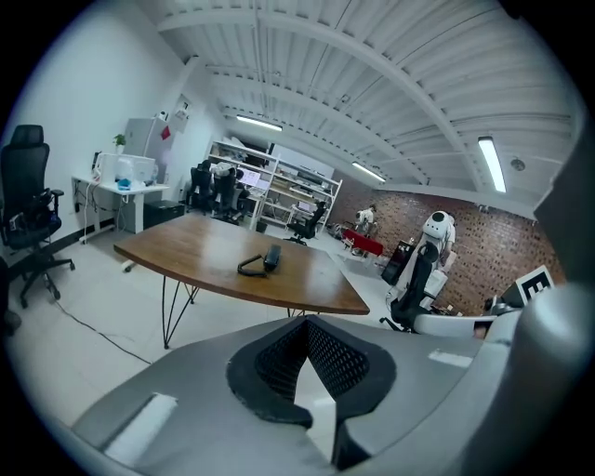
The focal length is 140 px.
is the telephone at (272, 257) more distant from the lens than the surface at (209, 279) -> yes
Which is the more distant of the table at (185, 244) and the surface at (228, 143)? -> surface at (228, 143)
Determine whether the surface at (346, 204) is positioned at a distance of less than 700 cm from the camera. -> yes
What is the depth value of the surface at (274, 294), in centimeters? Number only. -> 39.5
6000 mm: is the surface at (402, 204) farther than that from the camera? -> no
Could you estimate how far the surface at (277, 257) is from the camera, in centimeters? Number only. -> 52.5
